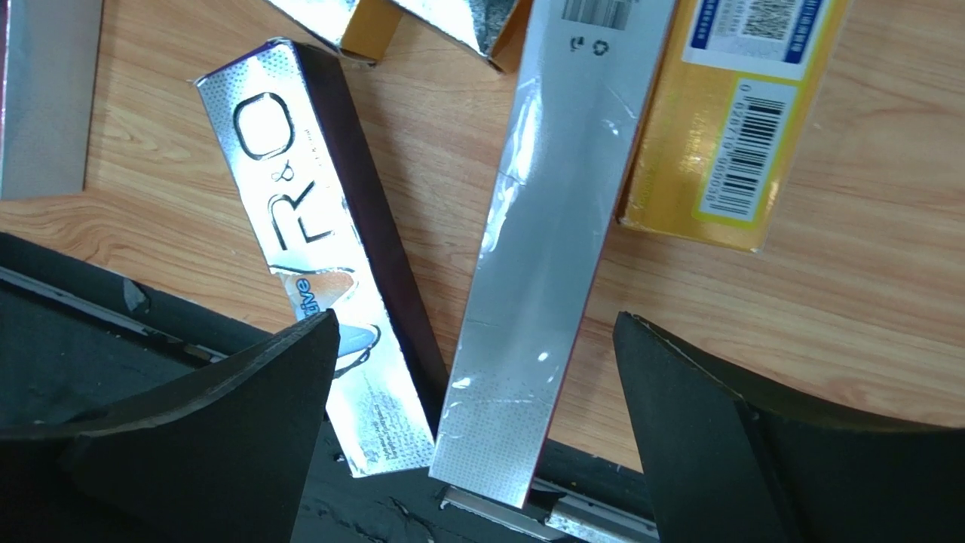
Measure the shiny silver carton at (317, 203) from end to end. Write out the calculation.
Actual span ≈ 18.4 cm
Opposite edges: (257, 49), (422, 466)
Span in the image = √((422 - 257)² + (466 - 49)²) = 448 px
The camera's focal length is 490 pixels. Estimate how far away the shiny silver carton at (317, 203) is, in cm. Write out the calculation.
Depth = focal length × actual span / span in the image = 490 × 18.4 / 448 = 20.1 cm
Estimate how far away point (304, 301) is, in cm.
21.0
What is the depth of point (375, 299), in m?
0.201
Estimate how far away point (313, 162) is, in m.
0.189
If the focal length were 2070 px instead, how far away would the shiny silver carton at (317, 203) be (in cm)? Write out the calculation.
Depth = focal length × actual span / span in the image = 2070 × 18.4 / 448 = 85.0 cm
